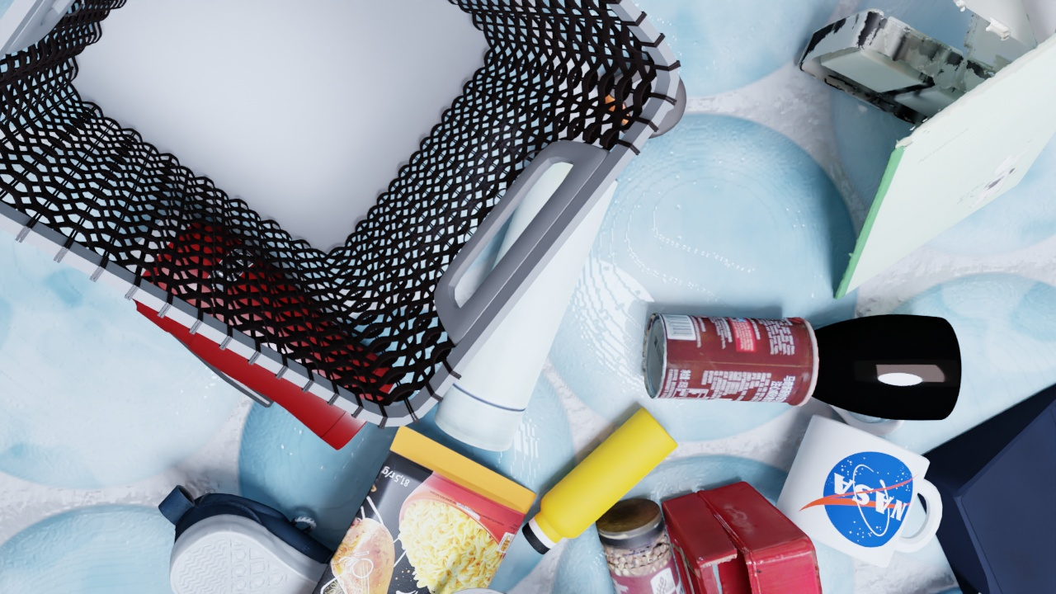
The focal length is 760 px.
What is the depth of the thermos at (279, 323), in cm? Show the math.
Edges: (148, 263), (360, 428)
True size across the line of sight ≈ 20.3 cm
Size in pixels = sqrt((360 - 148)^2 + (428 - 263)^2) = 269 px
Distance from the camera = focal length * true size / size in pixels = 760 * 20.3 / 269 = 57.4 cm
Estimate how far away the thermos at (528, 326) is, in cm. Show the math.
Edges: (570, 164), (459, 441)
True size across the line of sight ≈ 23.1 cm
Size in pixels = sqrt((570 - 459)^2 + (441 - 164)^2) = 298 px
Distance from the camera = focal length * true size / size in pixels = 760 * 23.1 / 298 = 58.9 cm
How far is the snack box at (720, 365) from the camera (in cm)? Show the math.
Edges: (643, 354), (819, 360)
True size across the line of sight ≈ 14.0 cm
Size in pixels = sqrt((819 - 643)^2 + (360 - 354)^2) = 176 px
Distance from the camera = focal length * true size / size in pixels = 760 * 14.0 / 176 = 60.5 cm
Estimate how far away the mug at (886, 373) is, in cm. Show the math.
Edges: (818, 368), (961, 367)
True size across the line of sight ≈ 11.7 cm
Size in pixels = sqrt((961 - 818)^2 + (368 - 367)^2) = 143 px
Distance from the camera = focal length * true size / size in pixels = 760 * 11.7 / 143 = 62.2 cm
